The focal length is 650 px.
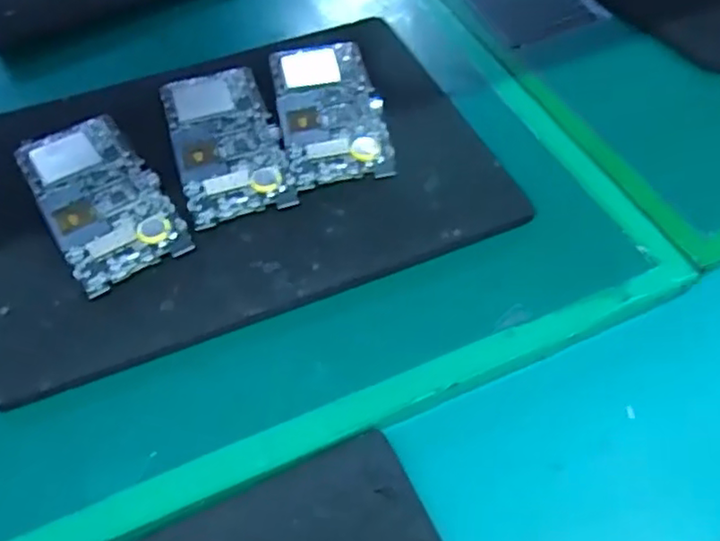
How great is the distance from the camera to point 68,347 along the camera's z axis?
1.238 feet

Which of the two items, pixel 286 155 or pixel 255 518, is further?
pixel 286 155

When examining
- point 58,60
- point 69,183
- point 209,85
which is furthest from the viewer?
point 58,60

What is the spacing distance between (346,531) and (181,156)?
0.273 meters

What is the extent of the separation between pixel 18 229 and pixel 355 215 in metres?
0.219

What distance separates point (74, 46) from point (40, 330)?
299 mm

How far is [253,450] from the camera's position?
35.2 centimetres

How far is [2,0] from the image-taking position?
0.583m

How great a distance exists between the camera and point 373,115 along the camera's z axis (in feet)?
1.576

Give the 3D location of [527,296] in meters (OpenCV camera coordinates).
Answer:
(0.104, 0.016, 0.403)

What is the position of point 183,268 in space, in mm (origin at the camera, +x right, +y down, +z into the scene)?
(-111, -1, 407)

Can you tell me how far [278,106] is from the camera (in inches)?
19.23

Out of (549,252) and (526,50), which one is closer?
(549,252)

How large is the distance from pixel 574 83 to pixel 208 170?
0.299 m

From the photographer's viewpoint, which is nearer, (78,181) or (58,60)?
(78,181)

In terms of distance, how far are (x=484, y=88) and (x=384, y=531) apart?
1.131 ft

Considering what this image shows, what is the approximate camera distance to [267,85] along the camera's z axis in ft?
1.652

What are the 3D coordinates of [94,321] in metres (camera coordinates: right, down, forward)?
(-0.159, 0.030, 0.387)

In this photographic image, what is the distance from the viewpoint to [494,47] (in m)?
0.547

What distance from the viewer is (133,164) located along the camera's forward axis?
45.4 cm

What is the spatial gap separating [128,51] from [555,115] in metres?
0.370

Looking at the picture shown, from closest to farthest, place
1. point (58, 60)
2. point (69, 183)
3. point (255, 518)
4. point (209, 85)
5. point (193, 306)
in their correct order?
point (255, 518)
point (193, 306)
point (69, 183)
point (209, 85)
point (58, 60)

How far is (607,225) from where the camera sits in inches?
17.01
